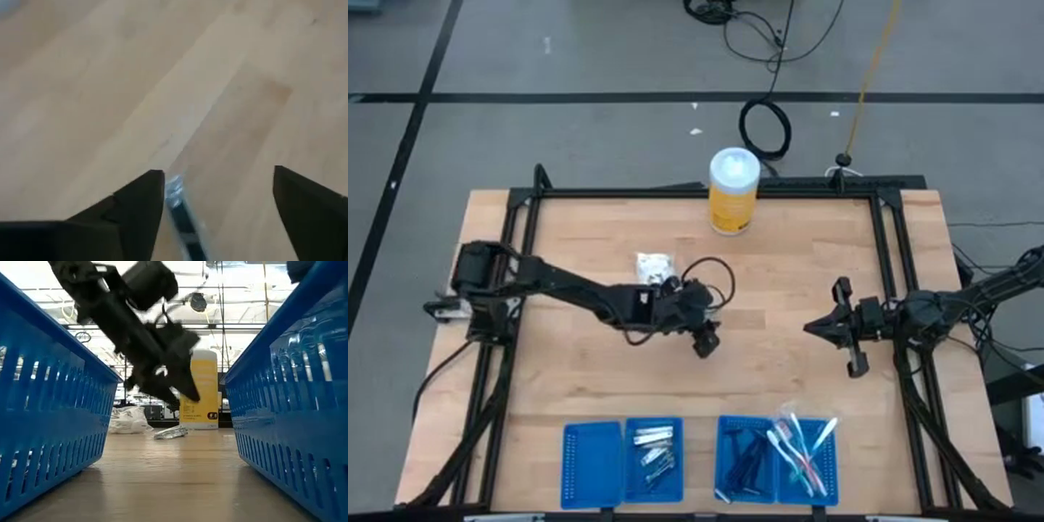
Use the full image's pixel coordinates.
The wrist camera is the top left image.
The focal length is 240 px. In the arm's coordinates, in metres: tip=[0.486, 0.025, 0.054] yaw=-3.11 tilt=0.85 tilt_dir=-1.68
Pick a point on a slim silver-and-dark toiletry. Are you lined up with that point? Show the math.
Slim silver-and-dark toiletry: pixel (180, 213)
Going straight down, the gripper lands at: (198, 200)
Offset right in the picture ≈ -0.011 m
Offset up in the picture ≈ -0.010 m
Picture right, in the arm's axes = (cos(yaw), sin(yaw)) = (cos(-3.11), sin(-3.11)) = (-1.000, -0.032)
Picture up, in the arm's axes = (-sin(yaw), cos(yaw)) = (0.032, -1.000)
Move = offset right * picture right + offset up * picture up = -0.011 * (-1.000, -0.032) + (-0.010) * (0.032, -1.000) = (0.011, 0.010) m
Goal = tip + move = (0.486, 0.025) + (0.011, 0.010) = (0.497, 0.035) m
Length of the move = sqrt(0.011^2 + 0.010^2) = 0.015 m
Lined up (within 0.02 m)? 0.015 < 0.02, so yes
